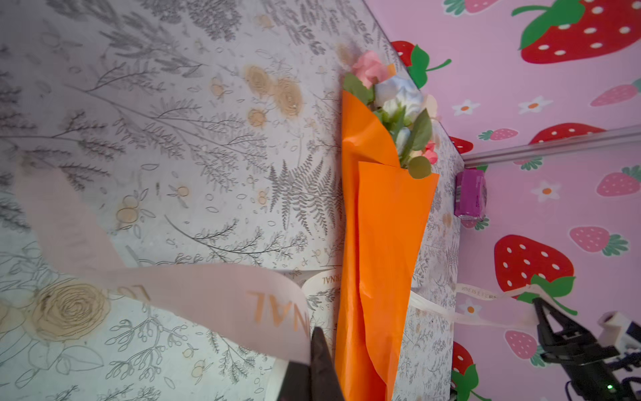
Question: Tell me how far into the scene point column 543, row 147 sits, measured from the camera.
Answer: 67.8 centimetres

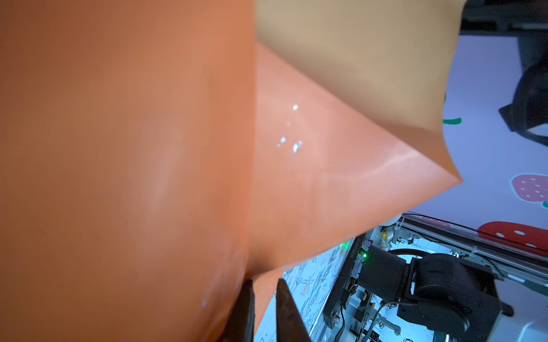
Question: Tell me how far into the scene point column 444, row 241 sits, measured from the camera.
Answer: 51.7 centimetres

